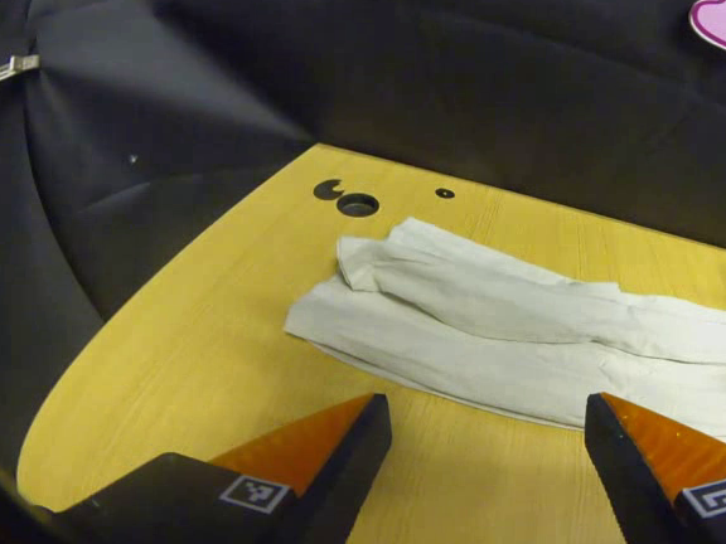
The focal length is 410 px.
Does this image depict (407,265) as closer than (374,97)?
Yes

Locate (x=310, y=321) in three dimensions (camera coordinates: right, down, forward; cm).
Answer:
(-4.9, 5.1, 36.4)

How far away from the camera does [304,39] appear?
1.479ft

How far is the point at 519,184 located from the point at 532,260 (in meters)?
0.155

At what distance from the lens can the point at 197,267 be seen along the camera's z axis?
0.419 metres

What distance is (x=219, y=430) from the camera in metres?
0.281

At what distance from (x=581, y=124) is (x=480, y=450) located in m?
0.420

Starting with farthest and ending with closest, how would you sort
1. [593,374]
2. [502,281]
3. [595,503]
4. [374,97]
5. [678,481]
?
1. [374,97]
2. [502,281]
3. [593,374]
4. [595,503]
5. [678,481]

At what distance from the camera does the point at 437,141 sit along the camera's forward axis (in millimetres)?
535

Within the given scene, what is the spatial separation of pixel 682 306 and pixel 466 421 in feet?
1.019

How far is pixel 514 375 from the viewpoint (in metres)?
0.323

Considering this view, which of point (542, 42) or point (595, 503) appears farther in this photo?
point (542, 42)

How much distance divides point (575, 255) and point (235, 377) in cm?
42.7

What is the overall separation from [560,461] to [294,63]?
606mm

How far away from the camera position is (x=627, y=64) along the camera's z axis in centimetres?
30.0

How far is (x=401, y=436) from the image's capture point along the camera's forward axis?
0.939 ft

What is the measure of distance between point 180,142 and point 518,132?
0.546 m

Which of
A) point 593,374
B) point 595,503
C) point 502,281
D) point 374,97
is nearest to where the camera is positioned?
point 595,503

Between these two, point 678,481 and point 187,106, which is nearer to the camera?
point 678,481

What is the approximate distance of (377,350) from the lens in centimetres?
34.2

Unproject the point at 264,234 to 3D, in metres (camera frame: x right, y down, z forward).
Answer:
(-0.121, -0.046, 0.477)

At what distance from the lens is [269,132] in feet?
2.100

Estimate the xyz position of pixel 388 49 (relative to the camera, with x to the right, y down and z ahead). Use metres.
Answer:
(0.013, -0.300, 0.421)
